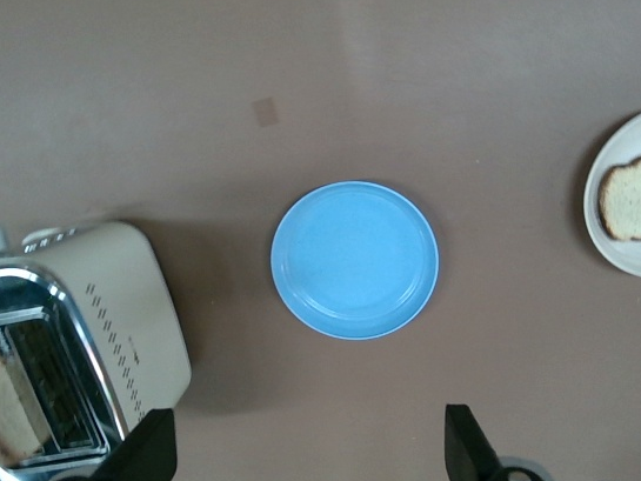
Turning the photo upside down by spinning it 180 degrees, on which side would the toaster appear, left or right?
right
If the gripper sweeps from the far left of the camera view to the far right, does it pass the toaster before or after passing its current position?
before
